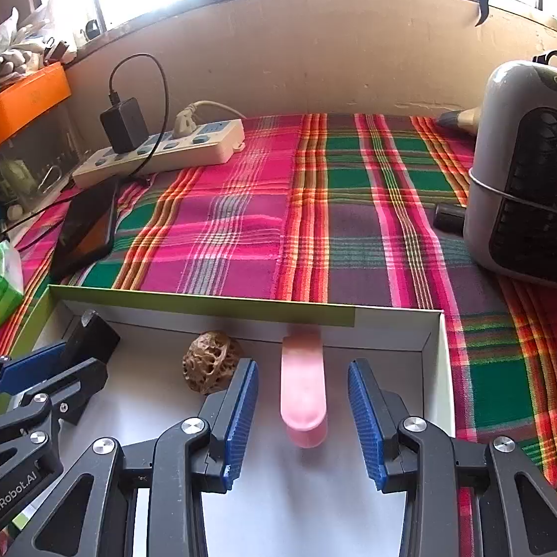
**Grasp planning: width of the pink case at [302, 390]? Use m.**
0.018 m

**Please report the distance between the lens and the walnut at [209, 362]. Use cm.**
12.5 cm

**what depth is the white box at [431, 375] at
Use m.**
0.119 m

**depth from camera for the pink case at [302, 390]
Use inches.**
4.5 in

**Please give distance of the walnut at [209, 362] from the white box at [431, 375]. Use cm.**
9.6 cm

